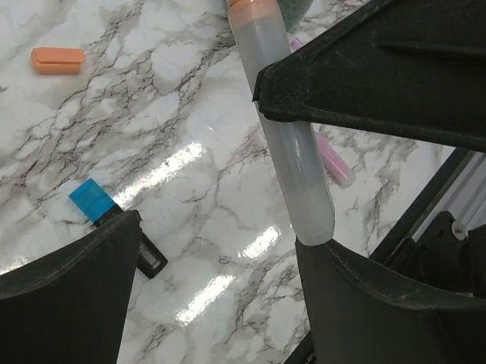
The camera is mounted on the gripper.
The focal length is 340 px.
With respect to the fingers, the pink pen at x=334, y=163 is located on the right.
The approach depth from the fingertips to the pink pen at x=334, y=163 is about 22 centimetres.
